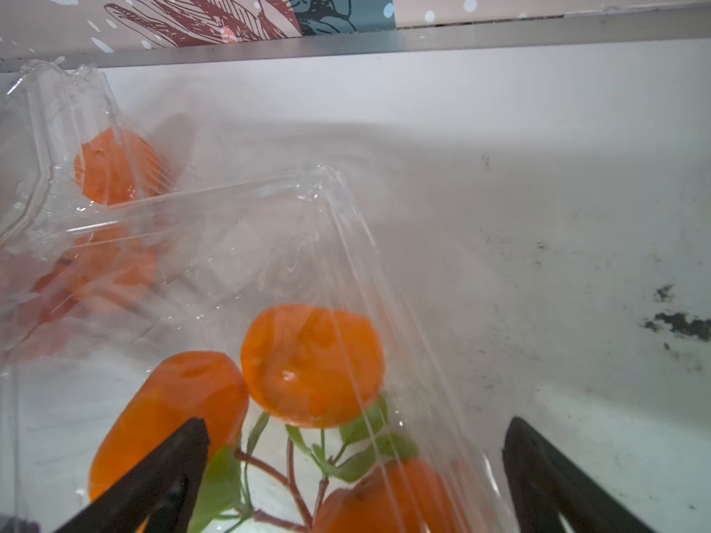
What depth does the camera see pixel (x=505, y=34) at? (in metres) About 0.202 m.
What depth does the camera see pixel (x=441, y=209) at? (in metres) About 0.177 m.
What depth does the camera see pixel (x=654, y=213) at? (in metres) About 0.145 m.
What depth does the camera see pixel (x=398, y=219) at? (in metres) About 0.184 m.
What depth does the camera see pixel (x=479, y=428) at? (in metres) About 0.148 m.
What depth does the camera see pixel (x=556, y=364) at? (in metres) About 0.144 m.
